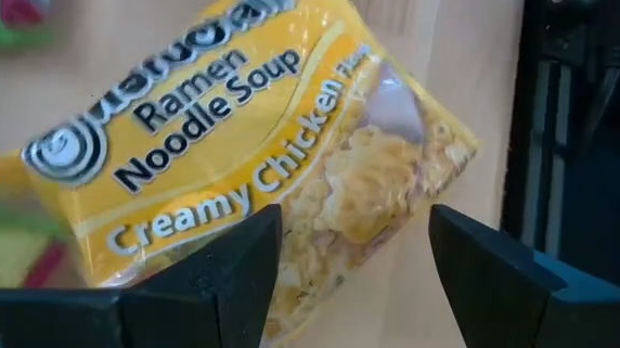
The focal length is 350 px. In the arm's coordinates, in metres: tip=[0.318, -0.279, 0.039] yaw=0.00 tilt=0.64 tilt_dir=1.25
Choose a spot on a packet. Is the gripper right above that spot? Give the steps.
Packet: at (271, 113)
Spot straight below the gripper: (339, 221)
Error right in the image ~ -0.026 m
Error up in the image ~ 0.039 m
Image right, in the arm's axes = (cos(yaw), sin(yaw)) = (cos(0.00), sin(0.00)) = (1.000, 0.000)
Image up, in the arm's axes = (-sin(yaw), cos(yaw)) = (0.000, 1.000)
Move = error right * image right + error up * image up = -0.026 * (1.000, 0.000) + 0.039 * (0.000, 1.000) = (-0.026, 0.039) m
Goal = tip + move = (0.318, -0.279) + (-0.026, 0.039) = (0.292, -0.240) m
Distance to move = sqrt((-0.026)**2 + 0.039**2) = 0.047 m
Lined up (within 0.02 m)? 0.047 >= 0.02, so no
